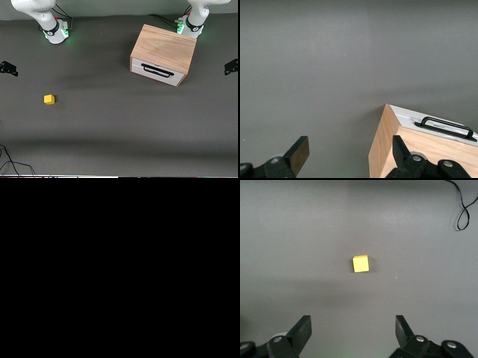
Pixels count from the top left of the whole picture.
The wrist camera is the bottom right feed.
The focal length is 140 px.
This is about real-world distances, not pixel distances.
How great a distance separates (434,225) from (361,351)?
0.590 metres

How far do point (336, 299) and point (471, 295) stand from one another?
528mm

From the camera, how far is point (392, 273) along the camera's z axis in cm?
55.0

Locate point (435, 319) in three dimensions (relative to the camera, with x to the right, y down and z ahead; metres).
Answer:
(0.308, 0.203, 0.581)

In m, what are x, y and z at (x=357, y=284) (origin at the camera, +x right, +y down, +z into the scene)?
(-0.009, 0.057, 0.564)

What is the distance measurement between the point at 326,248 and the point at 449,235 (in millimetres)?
452

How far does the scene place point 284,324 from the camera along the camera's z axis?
0.616m

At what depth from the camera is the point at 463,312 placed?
1.869 ft

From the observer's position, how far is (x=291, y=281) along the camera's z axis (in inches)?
22.60

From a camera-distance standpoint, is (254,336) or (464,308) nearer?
(464,308)

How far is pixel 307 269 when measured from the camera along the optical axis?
1.840 feet

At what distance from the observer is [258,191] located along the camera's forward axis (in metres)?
0.509

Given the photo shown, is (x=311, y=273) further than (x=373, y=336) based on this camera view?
No

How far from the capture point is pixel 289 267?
1.845 feet

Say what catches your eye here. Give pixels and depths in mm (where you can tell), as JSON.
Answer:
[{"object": "yellow block", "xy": [361, 264], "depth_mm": 498}, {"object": "loose black cable", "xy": [463, 213]}]

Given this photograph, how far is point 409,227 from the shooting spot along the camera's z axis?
0.513 m

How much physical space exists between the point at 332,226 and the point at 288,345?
1.566 feet

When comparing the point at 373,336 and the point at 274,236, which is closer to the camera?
the point at 274,236
